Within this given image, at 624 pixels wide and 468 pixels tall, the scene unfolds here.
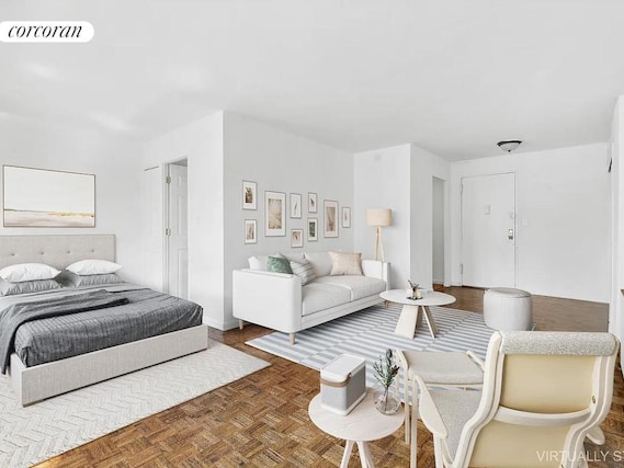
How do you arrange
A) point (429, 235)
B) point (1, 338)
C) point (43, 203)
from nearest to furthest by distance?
point (1, 338)
point (43, 203)
point (429, 235)

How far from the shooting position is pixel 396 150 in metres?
5.52

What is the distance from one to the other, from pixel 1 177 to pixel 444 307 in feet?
19.4

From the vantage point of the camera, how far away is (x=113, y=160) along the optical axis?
5004 mm

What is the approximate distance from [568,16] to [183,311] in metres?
3.69

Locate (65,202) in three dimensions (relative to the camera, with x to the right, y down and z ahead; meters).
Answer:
(-3.21, -0.42, 4.51)

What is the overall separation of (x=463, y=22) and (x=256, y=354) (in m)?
3.13

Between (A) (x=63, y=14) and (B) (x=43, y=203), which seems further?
(B) (x=43, y=203)

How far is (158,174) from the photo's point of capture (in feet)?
16.4

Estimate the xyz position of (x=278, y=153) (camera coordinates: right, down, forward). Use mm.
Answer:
(-462, -1101, 4633)

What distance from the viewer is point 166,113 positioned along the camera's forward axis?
4.02 metres

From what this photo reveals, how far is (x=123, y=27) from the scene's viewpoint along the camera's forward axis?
2.31 m

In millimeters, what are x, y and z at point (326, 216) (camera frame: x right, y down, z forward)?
(237, -285, 5440)

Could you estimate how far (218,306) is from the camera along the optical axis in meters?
4.03

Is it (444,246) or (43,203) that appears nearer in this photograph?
(43,203)

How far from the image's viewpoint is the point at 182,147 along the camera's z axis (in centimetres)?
457

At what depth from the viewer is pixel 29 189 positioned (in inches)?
167

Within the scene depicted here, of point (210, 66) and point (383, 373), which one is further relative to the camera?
point (210, 66)

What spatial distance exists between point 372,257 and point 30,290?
4.60 m

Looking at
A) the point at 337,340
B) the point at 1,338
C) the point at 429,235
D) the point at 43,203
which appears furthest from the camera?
the point at 429,235

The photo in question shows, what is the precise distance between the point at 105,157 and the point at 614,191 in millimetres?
6461

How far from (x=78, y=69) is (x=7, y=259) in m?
2.57

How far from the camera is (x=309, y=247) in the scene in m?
5.17
